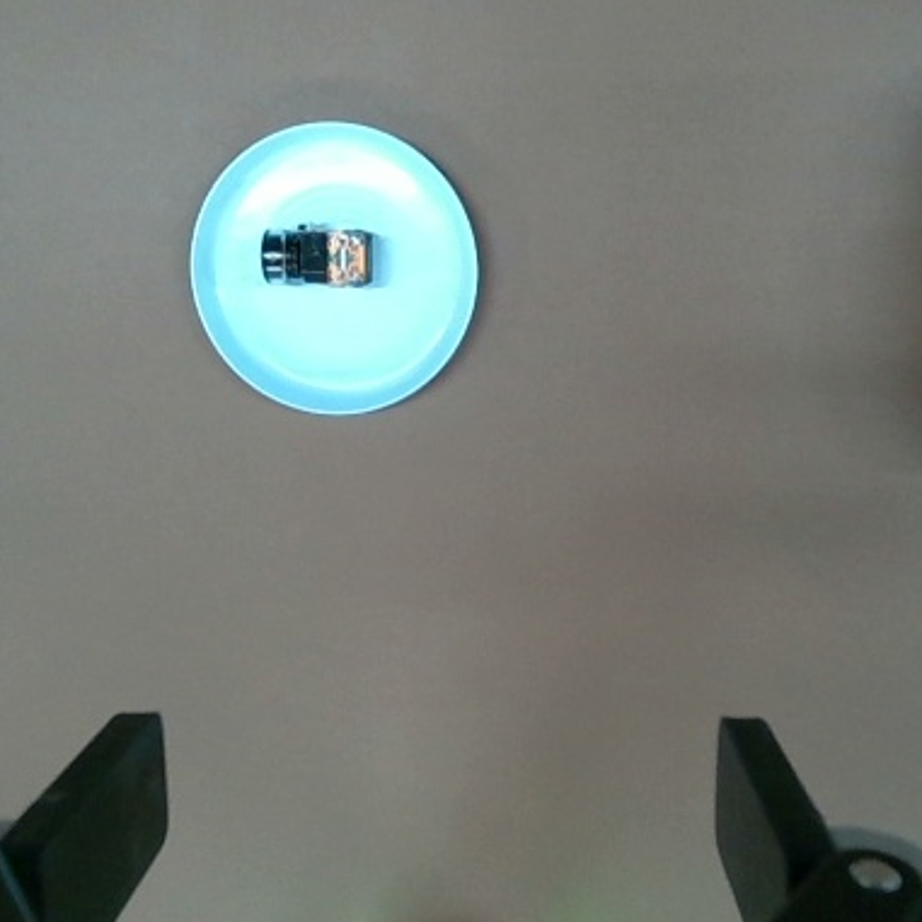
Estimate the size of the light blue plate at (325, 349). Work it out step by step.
True size ≈ 18.5 cm
Edge pixels: (335, 124), (335, 415)
Size in the image = 415 − 124 = 291 px
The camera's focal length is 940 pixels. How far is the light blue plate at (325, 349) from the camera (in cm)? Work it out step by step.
Depth = focal length × true size / size in the image = 940 × 18.5 / 291 = 59.8 cm
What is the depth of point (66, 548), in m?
0.661
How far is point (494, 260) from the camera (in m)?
0.608
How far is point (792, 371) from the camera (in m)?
0.612
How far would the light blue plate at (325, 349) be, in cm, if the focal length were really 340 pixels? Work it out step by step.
Depth = focal length × true size / size in the image = 340 × 18.5 / 291 = 21.6 cm
